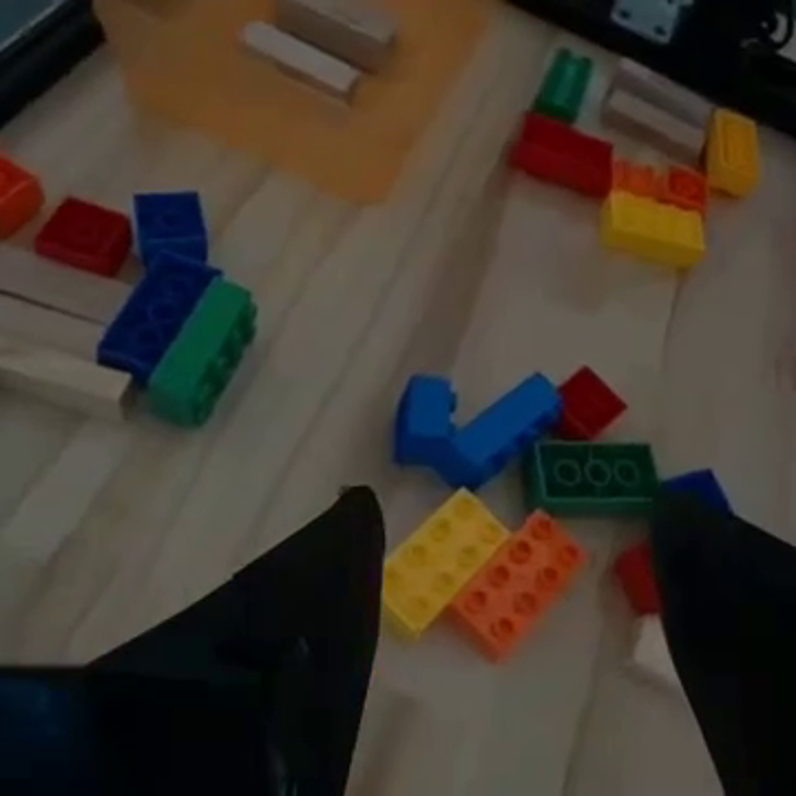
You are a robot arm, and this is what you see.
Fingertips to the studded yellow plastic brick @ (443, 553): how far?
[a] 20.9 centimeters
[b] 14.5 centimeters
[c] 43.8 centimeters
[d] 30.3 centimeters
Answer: a
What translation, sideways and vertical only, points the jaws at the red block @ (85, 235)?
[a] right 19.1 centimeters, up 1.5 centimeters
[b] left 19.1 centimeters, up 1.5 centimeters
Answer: b
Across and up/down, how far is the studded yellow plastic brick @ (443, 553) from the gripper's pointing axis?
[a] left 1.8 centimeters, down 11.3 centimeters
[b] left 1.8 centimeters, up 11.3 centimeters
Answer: a
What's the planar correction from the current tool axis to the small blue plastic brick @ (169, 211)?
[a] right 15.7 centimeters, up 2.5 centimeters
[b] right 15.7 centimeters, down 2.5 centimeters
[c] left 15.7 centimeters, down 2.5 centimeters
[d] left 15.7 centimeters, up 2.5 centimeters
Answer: d
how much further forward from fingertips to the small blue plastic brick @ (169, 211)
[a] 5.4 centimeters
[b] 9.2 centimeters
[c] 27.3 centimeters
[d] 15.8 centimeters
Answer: c
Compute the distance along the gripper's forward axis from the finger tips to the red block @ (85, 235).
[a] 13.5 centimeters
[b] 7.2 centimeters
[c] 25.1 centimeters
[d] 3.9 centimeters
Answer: c
